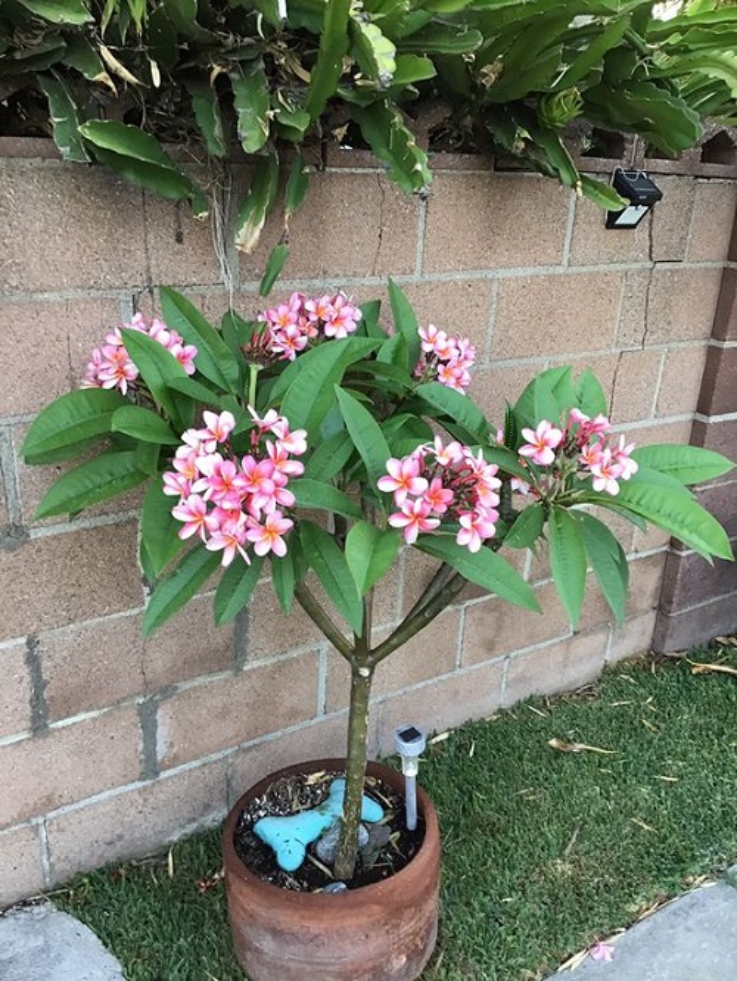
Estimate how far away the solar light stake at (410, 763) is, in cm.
160.4
